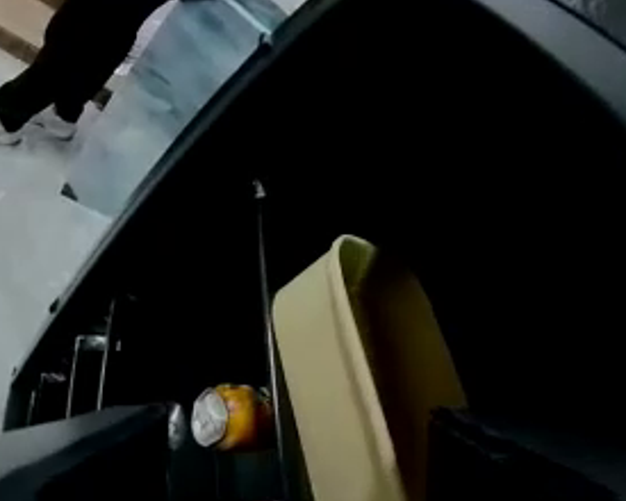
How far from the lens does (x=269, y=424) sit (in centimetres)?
28.4

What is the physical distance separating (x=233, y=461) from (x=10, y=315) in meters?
0.764

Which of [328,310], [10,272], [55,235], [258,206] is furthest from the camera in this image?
[55,235]

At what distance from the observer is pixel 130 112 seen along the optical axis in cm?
77.5

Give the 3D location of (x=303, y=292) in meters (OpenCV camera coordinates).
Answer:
(-0.004, 0.019, 0.153)

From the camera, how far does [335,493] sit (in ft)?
0.377

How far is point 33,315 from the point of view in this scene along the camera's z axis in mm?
722

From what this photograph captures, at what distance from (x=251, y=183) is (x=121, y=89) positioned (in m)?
0.747

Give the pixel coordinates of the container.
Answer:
(374, 383)

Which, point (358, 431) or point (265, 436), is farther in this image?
point (265, 436)

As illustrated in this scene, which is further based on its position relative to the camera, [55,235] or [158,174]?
[55,235]

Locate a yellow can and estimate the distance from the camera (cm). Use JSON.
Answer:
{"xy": [226, 415], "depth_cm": 27.1}

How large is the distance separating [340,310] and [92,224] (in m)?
1.114

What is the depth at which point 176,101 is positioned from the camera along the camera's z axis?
778 mm

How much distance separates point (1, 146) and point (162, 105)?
0.596 m

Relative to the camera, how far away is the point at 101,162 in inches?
34.46

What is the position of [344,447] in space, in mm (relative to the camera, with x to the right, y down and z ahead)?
(12, 74, 118)

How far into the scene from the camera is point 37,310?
73.7cm

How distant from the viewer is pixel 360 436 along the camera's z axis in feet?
0.379
